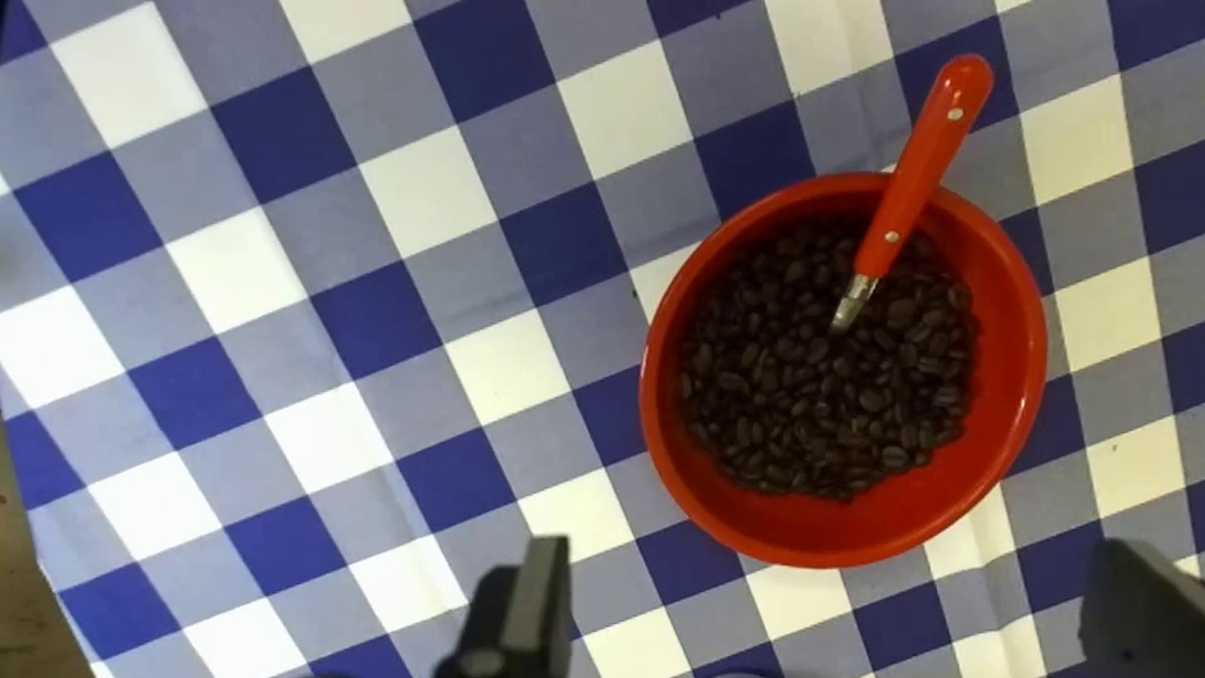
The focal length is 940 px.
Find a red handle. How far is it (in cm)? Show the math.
Position in the image: (950, 110)
Edges: (867, 276), (977, 56)
Size in pixels = sqrt((977 - 867)**2 + (276 - 56)**2) = 246 px
True size ~ 8.7 cm
Distance = focal length * true size / size in pixels = 940 * 8.7 / 246 = 33.2 cm
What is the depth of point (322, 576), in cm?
46.0
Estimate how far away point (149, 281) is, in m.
0.401
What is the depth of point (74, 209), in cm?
38.8
